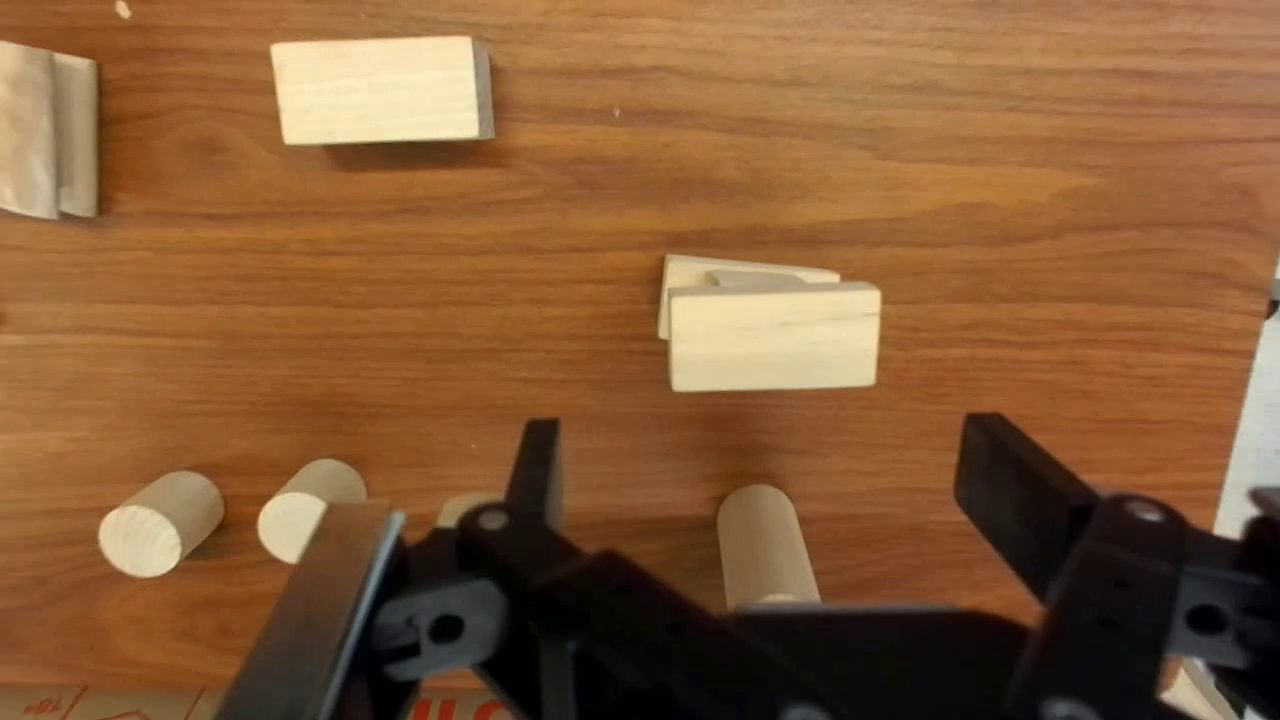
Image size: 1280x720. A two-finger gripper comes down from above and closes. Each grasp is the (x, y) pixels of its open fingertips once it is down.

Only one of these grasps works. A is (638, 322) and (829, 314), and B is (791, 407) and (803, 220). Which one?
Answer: B

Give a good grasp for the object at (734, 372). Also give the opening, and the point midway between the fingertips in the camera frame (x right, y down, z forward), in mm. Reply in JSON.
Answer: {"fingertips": [[755, 395], [758, 235]], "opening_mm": 50, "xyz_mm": [35, -13, 224]}

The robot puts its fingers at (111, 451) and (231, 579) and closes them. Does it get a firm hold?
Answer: Yes

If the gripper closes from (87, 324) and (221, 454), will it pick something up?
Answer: No

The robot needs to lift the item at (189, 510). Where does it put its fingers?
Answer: [[131, 462], [226, 559]]

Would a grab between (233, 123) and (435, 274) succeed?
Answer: No

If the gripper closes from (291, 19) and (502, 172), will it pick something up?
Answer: Yes

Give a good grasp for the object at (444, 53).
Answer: [[390, 15], [406, 176]]

